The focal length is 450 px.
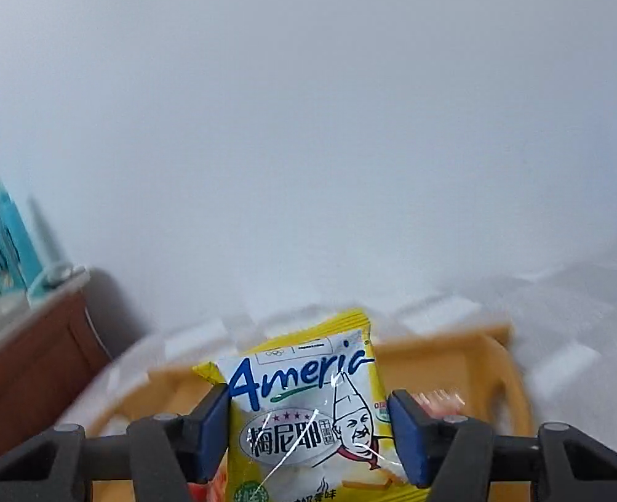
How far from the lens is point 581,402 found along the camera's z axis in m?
0.281

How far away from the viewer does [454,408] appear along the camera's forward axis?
12.25 inches

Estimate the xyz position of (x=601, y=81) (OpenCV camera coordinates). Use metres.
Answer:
(0.351, -0.211, 0.446)

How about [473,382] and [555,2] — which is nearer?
[473,382]

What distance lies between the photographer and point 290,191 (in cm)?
59.4

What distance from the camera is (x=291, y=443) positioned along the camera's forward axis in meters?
0.125

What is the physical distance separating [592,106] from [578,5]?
5.00 inches

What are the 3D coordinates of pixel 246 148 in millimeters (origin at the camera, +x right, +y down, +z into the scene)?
(-80, -134, 584)

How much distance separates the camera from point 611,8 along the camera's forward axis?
0.404 meters

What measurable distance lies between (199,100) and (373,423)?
53.4 centimetres

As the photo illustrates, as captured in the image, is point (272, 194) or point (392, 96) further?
point (272, 194)

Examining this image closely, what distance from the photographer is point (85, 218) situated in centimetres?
68.1

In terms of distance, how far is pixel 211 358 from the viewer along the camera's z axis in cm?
53.2

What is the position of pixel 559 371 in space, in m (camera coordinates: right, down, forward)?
(0.203, 0.094, 0.323)

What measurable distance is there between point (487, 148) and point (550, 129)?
8.5 cm

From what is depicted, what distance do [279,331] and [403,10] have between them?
0.413 meters

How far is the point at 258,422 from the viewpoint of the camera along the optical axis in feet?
0.423

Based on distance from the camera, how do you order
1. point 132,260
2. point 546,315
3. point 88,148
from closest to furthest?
point 546,315 → point 88,148 → point 132,260

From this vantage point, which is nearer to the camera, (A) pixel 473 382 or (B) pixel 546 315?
(A) pixel 473 382

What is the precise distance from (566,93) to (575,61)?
1.65 inches

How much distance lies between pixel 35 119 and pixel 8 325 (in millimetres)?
336

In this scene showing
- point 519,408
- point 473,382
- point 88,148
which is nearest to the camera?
point 519,408

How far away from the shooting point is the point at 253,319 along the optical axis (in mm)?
624
